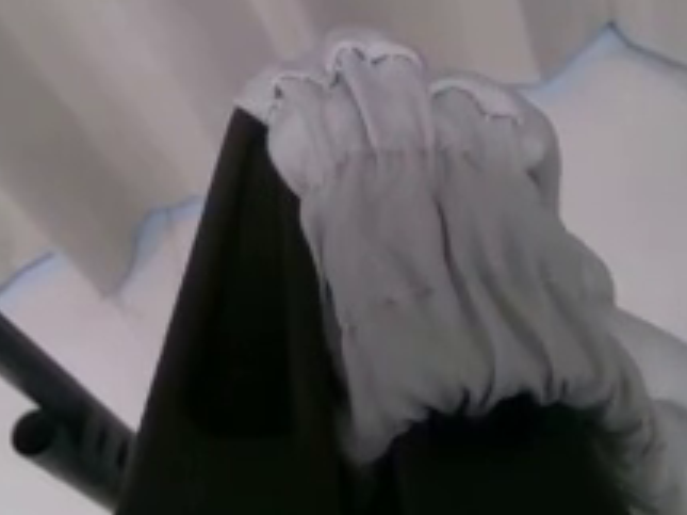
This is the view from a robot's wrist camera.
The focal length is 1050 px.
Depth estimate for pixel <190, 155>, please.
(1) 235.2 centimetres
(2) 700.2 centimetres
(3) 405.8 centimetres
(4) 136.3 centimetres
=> (4)
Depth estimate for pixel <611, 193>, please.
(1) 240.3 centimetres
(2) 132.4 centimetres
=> (2)
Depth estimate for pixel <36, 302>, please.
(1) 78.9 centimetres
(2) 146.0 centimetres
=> (2)
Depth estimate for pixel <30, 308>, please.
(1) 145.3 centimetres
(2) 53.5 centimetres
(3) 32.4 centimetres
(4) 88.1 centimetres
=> (1)
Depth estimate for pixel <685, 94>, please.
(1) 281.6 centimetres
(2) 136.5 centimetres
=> (2)
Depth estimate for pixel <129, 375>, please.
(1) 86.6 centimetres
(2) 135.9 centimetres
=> (2)
